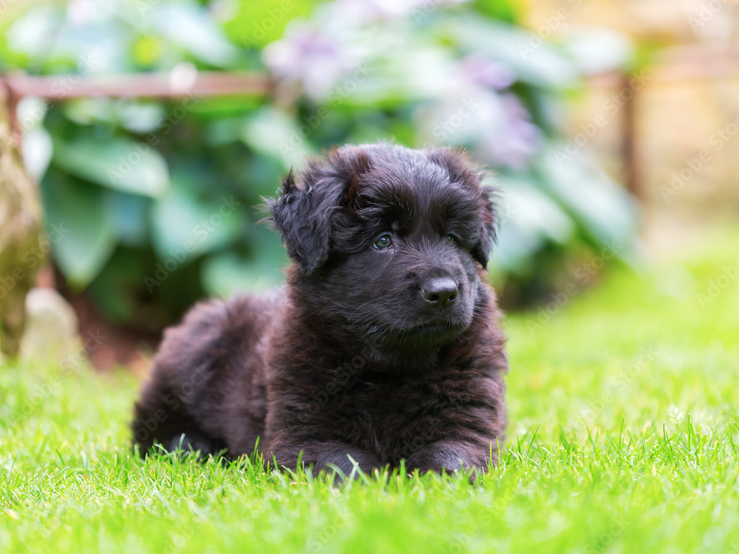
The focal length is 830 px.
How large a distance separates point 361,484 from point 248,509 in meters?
0.38

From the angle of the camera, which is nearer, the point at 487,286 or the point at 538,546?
the point at 538,546

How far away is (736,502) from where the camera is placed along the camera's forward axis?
2176mm

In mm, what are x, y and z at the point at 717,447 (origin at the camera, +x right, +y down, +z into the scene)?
(1148, 562, 2726)

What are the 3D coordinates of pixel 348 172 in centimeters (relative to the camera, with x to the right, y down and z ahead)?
(-7, -38, 297)

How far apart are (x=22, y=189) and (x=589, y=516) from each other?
13.6ft

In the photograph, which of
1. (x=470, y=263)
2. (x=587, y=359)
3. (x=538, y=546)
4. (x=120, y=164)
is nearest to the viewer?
(x=538, y=546)

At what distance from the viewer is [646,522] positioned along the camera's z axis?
2.02 metres

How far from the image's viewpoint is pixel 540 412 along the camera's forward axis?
13.0 ft

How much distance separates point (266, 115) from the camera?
664 centimetres

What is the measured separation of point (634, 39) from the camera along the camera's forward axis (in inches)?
434

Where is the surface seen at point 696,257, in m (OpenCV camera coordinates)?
(3.83, -0.23, 9.71)

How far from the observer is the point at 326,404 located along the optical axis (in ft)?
9.49

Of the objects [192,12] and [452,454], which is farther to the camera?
[192,12]

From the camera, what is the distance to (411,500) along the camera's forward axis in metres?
2.21

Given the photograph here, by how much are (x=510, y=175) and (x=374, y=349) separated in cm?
543

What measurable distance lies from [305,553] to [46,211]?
4.83 metres

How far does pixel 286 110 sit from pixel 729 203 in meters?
7.45

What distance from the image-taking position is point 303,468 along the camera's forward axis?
2.70 m

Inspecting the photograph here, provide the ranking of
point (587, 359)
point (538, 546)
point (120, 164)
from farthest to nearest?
point (120, 164) > point (587, 359) > point (538, 546)

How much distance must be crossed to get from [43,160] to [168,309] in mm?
1757

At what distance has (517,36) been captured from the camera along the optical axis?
8.63 metres

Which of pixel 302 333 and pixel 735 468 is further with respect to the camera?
pixel 302 333
